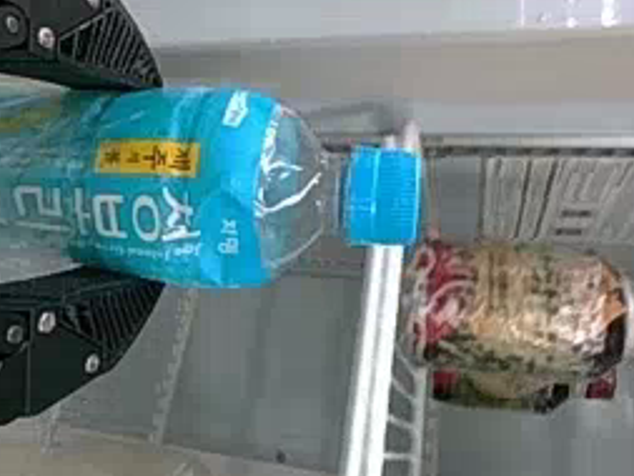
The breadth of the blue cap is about 2.2 centimeters.
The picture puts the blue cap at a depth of 16.7 centimeters.
